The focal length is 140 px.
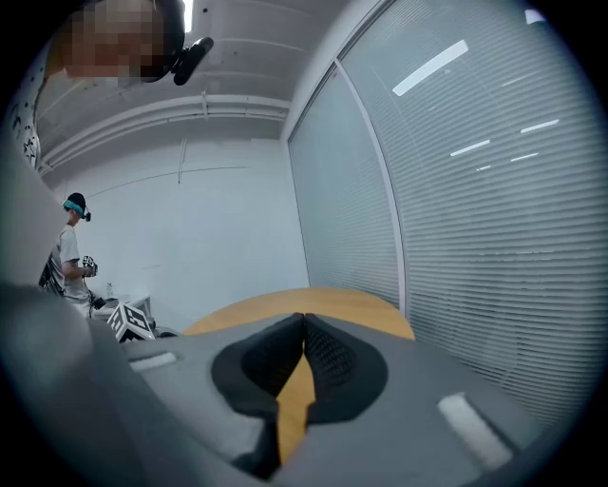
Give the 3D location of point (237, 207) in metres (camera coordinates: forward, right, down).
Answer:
(1.551, -0.799, -0.401)

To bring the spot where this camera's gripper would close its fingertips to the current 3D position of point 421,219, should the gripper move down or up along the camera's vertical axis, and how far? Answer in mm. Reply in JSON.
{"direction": "up", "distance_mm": 151}

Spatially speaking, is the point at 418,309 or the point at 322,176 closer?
the point at 418,309

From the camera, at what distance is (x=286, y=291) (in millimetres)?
1025

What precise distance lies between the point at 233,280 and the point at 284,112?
217.0cm

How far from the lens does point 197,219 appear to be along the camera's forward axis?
138.3cm

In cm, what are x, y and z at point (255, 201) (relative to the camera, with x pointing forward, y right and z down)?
(163.0, -60.7, -49.3)

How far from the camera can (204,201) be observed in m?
1.425

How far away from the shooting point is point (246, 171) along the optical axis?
5.334 ft

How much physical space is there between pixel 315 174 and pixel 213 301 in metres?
1.695

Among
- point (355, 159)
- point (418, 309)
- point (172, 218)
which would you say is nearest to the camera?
point (418, 309)

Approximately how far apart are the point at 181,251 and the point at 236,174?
1104mm

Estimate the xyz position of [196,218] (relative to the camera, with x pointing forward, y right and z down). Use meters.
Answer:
(1.379, -1.236, -0.271)

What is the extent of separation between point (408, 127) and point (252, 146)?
6.211 feet

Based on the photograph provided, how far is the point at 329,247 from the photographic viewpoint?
1.175 m

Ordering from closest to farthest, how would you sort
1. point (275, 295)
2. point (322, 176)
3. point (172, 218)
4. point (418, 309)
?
point (418, 309) → point (275, 295) → point (322, 176) → point (172, 218)

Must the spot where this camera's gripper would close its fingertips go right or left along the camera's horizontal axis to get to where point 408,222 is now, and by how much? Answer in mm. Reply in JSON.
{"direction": "right", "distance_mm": 468}

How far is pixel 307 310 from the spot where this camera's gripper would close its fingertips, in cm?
63.5

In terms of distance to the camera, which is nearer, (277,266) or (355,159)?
(355,159)

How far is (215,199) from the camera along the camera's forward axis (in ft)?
4.818

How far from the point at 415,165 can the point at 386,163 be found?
15.6 centimetres

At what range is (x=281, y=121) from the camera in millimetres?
1689

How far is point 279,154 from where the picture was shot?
5.917ft

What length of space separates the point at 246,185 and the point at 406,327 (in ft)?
6.243

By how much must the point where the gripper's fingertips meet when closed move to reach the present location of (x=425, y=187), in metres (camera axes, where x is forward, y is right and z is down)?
(0.360, 0.494, -0.276)

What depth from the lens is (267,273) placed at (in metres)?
1.598

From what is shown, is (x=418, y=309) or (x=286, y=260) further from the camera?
(x=286, y=260)
